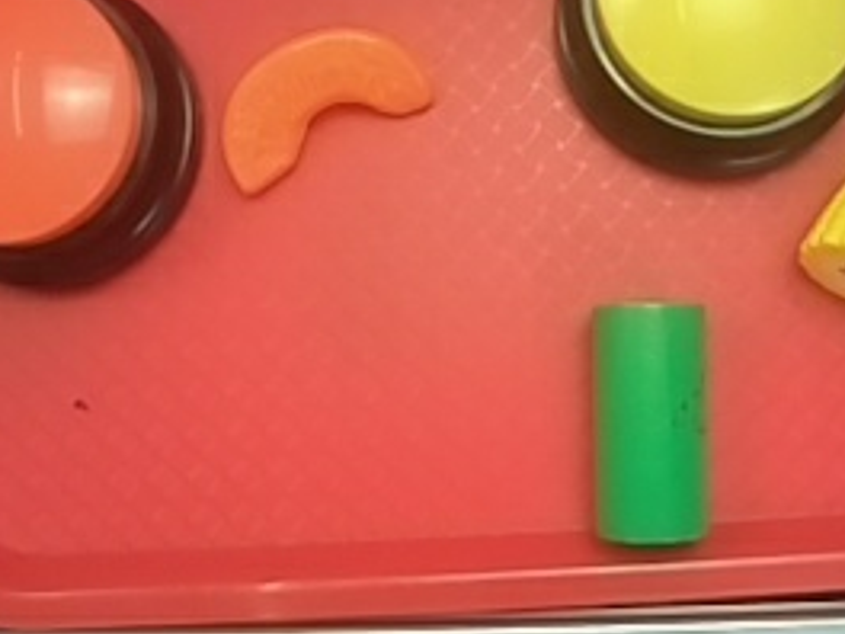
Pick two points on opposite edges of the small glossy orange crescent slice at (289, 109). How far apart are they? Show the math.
Real size ≈ 5.7 cm
Edge pixels: (222, 144), (404, 51)
Size in pixels = √((404 - 222)² + (144 - 51)²) = 204 px
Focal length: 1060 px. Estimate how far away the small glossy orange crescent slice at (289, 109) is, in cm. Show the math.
Depth = focal length × real size / size in pixels = 1060 × 5.7 / 204 = 29.6 cm
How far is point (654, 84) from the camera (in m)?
0.267
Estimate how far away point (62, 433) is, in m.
0.291
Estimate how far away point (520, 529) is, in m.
0.294
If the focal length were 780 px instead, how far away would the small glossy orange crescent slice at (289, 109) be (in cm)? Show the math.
Depth = focal length × real size / size in pixels = 780 × 5.7 / 204 = 21.8 cm
